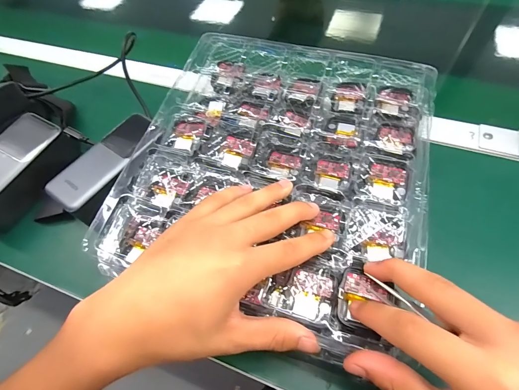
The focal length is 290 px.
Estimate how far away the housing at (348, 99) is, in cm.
32.4
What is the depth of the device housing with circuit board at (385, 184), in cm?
25.5
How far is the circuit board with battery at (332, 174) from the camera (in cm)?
27.1
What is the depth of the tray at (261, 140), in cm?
27.7
